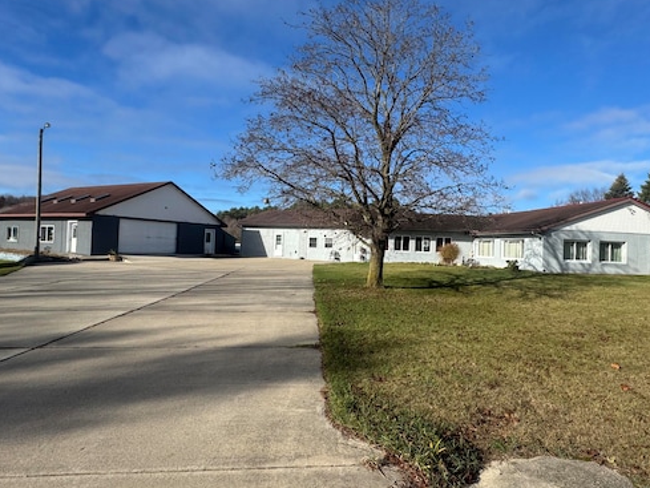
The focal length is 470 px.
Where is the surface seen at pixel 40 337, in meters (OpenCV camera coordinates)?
(-4.37, 1.43, 7.61)

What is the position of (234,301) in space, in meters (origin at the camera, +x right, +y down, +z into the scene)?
(-2.20, 1.40, 11.78)

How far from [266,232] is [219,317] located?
30709mm

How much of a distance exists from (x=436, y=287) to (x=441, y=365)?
9698 mm

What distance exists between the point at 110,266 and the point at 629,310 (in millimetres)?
21756

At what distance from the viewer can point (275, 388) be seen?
16.8 ft

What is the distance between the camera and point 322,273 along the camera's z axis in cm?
2113

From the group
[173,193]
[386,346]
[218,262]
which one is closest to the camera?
[386,346]

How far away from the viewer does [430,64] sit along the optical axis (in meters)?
12.8

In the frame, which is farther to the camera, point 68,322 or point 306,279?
point 306,279

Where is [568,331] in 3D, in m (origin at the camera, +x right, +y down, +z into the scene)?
(4.31, 1.56, 8.11)

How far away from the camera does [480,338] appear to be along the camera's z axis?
7443 millimetres

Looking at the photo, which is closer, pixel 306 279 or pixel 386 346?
pixel 386 346

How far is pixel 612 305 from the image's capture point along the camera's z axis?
11743mm

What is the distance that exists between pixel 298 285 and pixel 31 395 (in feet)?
37.1

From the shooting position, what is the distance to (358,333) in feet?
25.8

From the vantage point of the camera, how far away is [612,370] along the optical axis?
567 cm

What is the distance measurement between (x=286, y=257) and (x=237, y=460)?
1400 inches

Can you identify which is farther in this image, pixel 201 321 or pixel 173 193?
pixel 173 193

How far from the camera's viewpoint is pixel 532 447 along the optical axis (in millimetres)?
3510

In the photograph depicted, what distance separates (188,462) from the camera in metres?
3.39

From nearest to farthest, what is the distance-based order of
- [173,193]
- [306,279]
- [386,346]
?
1. [386,346]
2. [306,279]
3. [173,193]

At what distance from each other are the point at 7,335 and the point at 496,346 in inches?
296
